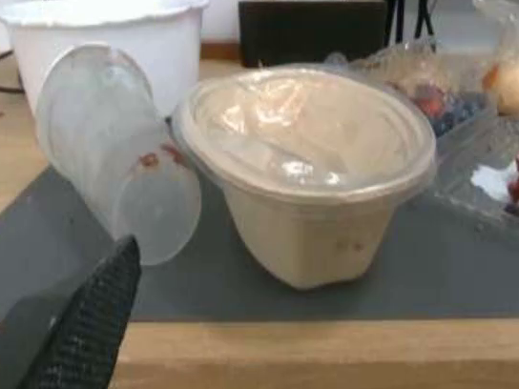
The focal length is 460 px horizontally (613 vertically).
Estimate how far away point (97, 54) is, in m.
0.360
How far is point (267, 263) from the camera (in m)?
0.296
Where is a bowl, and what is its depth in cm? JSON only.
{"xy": [155, 28], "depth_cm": 47.8}
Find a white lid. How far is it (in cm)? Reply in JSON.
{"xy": [299, 134], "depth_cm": 36.1}
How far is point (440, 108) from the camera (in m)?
0.487
